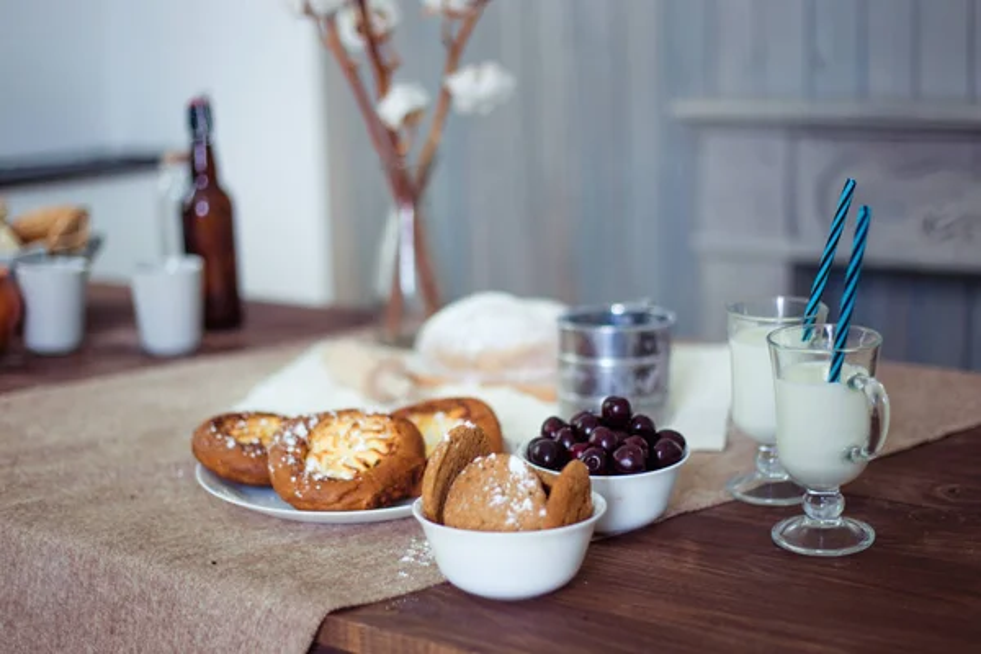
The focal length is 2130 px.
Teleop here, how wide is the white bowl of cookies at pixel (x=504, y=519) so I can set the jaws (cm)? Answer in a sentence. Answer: The real width of the white bowl of cookies at pixel (x=504, y=519) is roughly 11.4 cm.
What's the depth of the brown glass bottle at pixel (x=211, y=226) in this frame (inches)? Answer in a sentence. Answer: The range from the camera to the brown glass bottle at pixel (x=211, y=226) is 86.3 in.
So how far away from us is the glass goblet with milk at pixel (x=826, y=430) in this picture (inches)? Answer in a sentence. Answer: The distance between the lens and the glass goblet with milk at pixel (x=826, y=430) is 55.8 in.
